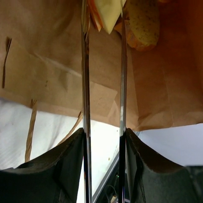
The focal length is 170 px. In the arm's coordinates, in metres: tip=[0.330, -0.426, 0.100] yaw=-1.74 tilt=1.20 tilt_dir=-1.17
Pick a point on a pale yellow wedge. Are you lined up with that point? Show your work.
Pale yellow wedge: at (107, 10)
Spot straight below the gripper: (33, 113)
Offset right in the image: about 0.095 m
Offset up in the image: about 0.118 m
Image right, in the arm's axes = (cos(yaw), sin(yaw)) = (cos(-1.74), sin(-1.74)) = (-0.168, -0.986)
Image up, in the arm's axes = (-sin(yaw), cos(yaw)) = (0.986, -0.168)
Move = offset right * image right + offset up * image up = 0.095 * (-0.168, -0.986) + 0.118 * (0.986, -0.168) = (0.100, -0.113) m
Goal = tip + move = (0.330, -0.426) + (0.100, -0.113) = (0.430, -0.539) m
Distance to move = sqrt(0.100^2 + (-0.113)^2) = 0.151 m
Lined up (within 0.02 m)? 0.151 >= 0.02, so no
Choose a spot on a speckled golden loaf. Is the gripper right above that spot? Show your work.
Speckled golden loaf: at (143, 23)
Spot straight below the gripper: (33, 113)
Offset right in the image: about 0.200 m
Offset up in the image: about 0.114 m
Image right, in the arm's axes = (cos(yaw), sin(yaw)) = (cos(-1.74), sin(-1.74)) = (-0.168, -0.986)
Image up, in the arm's axes = (-sin(yaw), cos(yaw)) = (0.986, -0.168)
Move = offset right * image right + offset up * image up = 0.200 * (-0.168, -0.986) + 0.114 * (0.986, -0.168) = (0.079, -0.216) m
Goal = tip + move = (0.330, -0.426) + (0.079, -0.216) = (0.409, -0.642) m
Distance to move = sqrt(0.079^2 + (-0.216)^2) = 0.230 m
Lined up (within 0.02 m)? 0.230 >= 0.02, so no
